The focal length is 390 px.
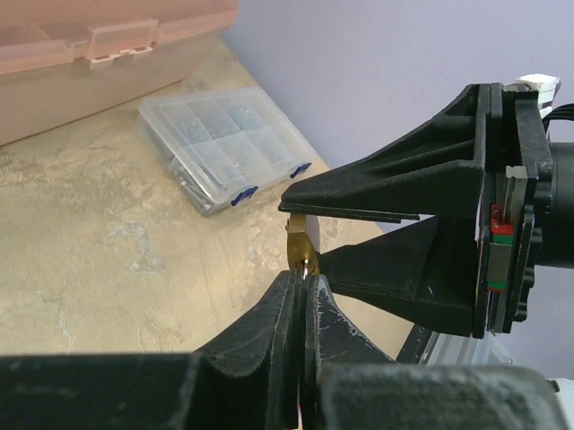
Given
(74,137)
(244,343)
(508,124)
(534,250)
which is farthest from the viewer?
(74,137)

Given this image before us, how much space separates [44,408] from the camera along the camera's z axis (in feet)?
0.107

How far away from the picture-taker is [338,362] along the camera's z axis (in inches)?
2.72

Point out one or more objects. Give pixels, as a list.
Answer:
- clear organizer box [221, 148]

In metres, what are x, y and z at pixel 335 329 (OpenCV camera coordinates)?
(0.011, 0.026, 0.088)

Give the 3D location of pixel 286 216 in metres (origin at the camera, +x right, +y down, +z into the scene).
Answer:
(0.001, 0.002, 0.493)

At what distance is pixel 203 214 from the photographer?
415 mm

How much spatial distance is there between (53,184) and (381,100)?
450mm

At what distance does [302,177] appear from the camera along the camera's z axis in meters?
0.564

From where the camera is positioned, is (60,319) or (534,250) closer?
(534,250)

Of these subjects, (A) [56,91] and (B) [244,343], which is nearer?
(B) [244,343]

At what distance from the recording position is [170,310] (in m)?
0.338

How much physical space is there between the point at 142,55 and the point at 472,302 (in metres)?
0.332

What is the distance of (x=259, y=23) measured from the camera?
66.8cm

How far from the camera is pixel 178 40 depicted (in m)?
0.394

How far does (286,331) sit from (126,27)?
1.006 ft

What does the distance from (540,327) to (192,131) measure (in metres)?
0.579

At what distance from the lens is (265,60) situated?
0.685 metres
